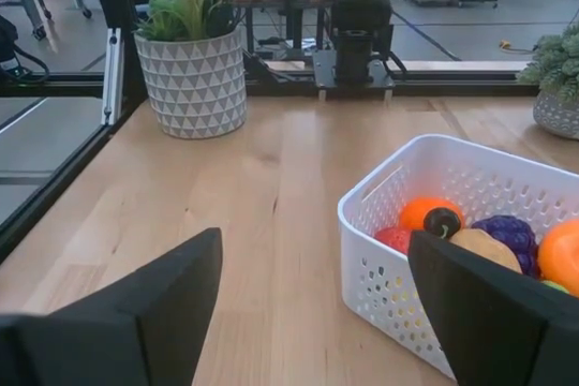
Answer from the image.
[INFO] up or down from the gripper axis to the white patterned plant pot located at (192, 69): up
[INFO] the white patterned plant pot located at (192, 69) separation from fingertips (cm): 36
